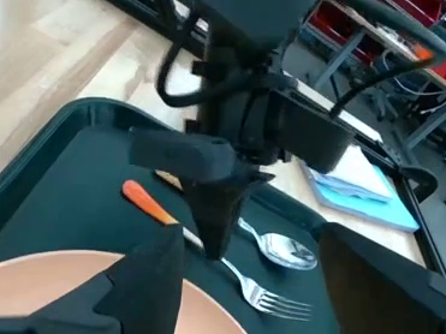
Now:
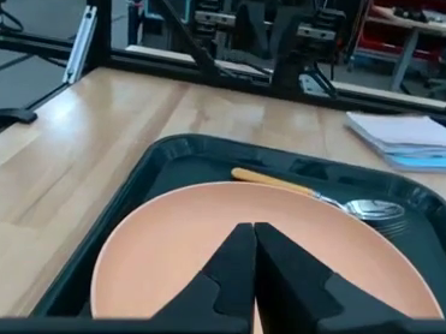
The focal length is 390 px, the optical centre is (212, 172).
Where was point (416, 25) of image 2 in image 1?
[366, 26]
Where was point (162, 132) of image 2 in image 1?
[90, 84]
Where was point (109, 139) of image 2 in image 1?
[20, 74]
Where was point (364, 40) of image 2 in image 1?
[316, 17]
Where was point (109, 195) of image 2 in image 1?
[0, 162]
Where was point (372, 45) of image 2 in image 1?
[320, 24]
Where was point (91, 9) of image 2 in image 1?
out of view
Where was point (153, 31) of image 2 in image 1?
out of view
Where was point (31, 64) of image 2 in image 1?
out of view
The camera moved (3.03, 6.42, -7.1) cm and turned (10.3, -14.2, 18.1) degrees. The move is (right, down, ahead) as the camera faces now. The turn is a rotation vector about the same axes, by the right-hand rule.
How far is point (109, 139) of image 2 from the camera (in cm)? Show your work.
Match in image 1: (20, 74)
Lens distortion: small
With the camera's turn undone = (20, 74) rotated by (-10.3, 14.2, -18.1) degrees = (122, 194)
Shift in y = 194 − 139 = 55 px
Pixels from centre = 194 − 172 = 22 px
Depth = (focal length × move down − pixels from centre × move ahead) / shift = (390 × 6.42 − 22 × (-7.1)) / 55 = (2503.8 − (-156.2)) / 55 = 2660 / 55 = 48.4 cm
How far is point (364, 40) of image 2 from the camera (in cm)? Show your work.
Match in image 1: (316, 17)
Lens distortion: small
With the camera's turn undone = (316, 17) rotated by (-10.3, 14.2, -18.1) degrees = (371, 44)
Shift in x = 371 − 364 = 7 px, too small to triangulate
Estimated depth ≈ 363.6 cm
